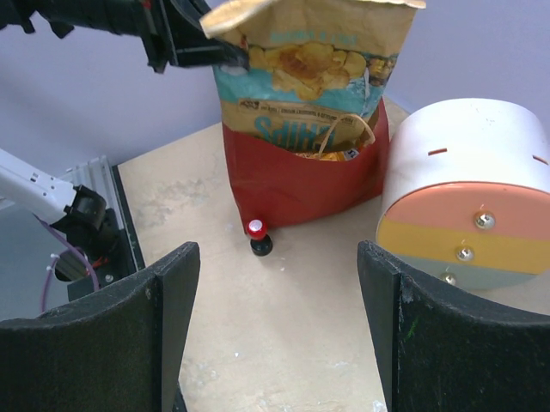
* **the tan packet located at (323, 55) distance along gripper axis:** 11.2 inches
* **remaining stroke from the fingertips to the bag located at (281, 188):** 10.9 inches
